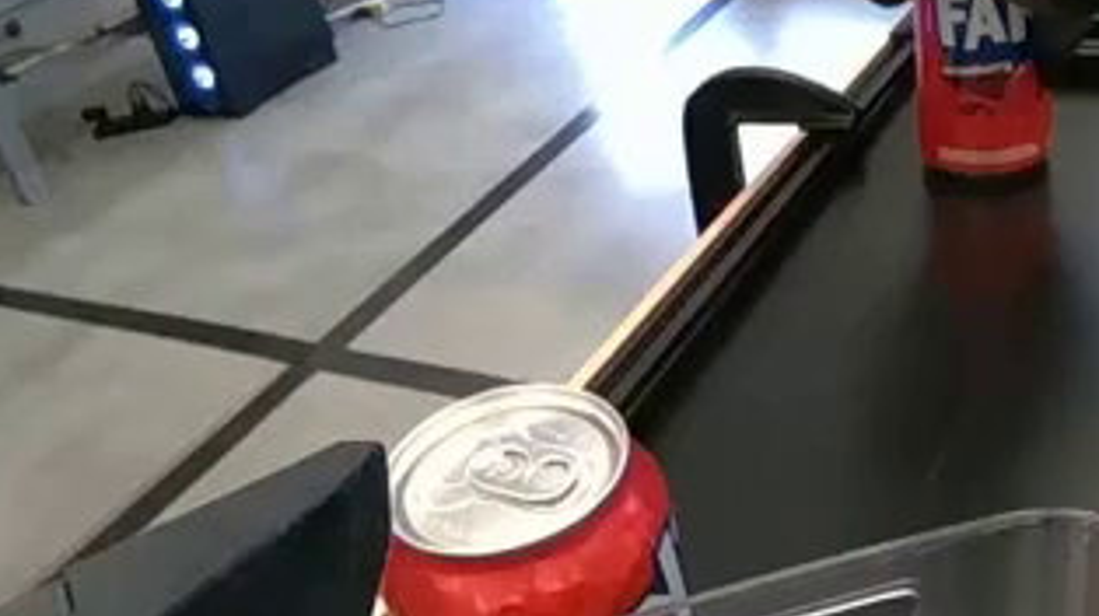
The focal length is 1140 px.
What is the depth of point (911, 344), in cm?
46.5
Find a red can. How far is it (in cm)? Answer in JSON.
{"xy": [981, 57], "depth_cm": 53.1}
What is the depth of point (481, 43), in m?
3.303
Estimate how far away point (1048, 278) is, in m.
0.487
